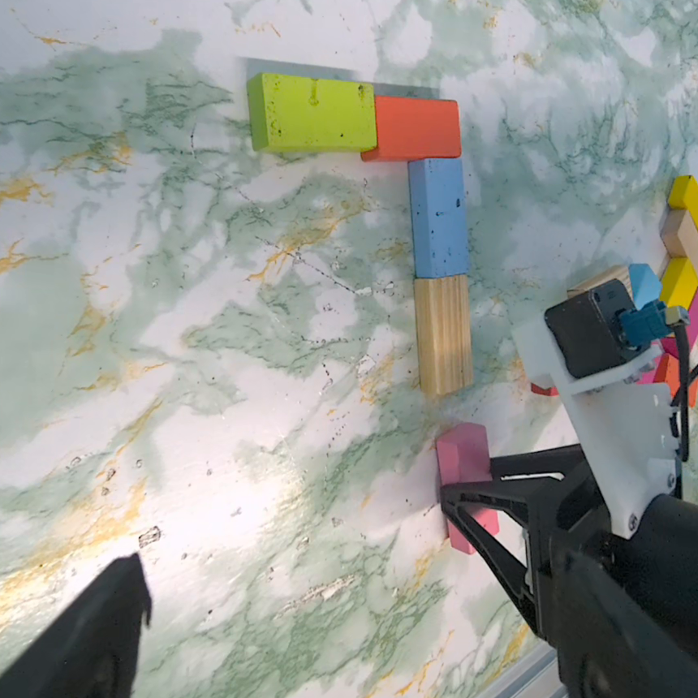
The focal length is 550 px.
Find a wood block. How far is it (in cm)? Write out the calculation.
Pixel: (446, 366)
Endpoints: (440, 278), (448, 393)
Apparent size = √((448 - 440)² + (393 - 278)²) = 115 px
Physical size ≈ 5.9 cm
Distance from the camera = focal length × physical size / apparent size = 550 × 5.9 / 115 = 28.2 cm
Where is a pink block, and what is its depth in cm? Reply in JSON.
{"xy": [463, 444], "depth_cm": 30.2}
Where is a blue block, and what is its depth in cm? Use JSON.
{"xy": [436, 177], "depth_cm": 29.2}
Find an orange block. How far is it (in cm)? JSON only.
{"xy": [420, 122], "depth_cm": 28.4}
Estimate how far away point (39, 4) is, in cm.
19.6
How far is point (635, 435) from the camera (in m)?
0.238
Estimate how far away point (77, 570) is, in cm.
20.4
